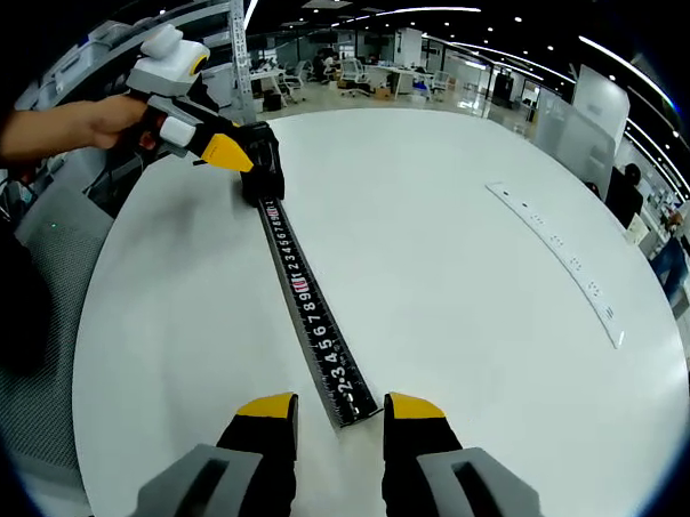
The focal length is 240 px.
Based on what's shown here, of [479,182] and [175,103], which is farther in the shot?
[479,182]

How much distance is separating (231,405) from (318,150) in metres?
0.371

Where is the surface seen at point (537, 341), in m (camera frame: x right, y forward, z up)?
(0.156, 0.141, -0.064)

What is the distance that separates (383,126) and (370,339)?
0.474m

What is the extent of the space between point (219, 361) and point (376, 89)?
4868 millimetres

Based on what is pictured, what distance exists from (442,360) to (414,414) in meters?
0.076

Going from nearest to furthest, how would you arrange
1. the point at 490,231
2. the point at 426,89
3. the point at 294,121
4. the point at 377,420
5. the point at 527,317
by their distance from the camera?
the point at 377,420 < the point at 527,317 < the point at 490,231 < the point at 294,121 < the point at 426,89

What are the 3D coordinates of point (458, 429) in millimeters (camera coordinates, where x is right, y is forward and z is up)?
(71, 108, -103)

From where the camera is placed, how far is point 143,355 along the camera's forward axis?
13.1cm

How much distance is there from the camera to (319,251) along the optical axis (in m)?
0.212

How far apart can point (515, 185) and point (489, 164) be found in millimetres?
70

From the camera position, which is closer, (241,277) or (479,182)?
(241,277)

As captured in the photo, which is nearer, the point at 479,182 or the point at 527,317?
the point at 527,317

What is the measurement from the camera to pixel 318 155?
0.354 meters

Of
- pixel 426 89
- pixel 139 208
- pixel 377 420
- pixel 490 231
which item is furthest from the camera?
pixel 426 89

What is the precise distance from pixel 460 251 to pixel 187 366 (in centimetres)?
24.5

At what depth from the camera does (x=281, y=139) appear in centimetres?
42.2

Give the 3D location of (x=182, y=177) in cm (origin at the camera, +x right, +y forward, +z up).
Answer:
(-29.1, 34.7, 15.2)

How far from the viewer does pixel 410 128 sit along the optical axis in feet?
1.535

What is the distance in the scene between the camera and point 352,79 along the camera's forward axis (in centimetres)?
384.2

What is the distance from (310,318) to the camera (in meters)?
0.159

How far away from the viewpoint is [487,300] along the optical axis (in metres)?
0.170

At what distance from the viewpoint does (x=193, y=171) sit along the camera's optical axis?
14.08 inches
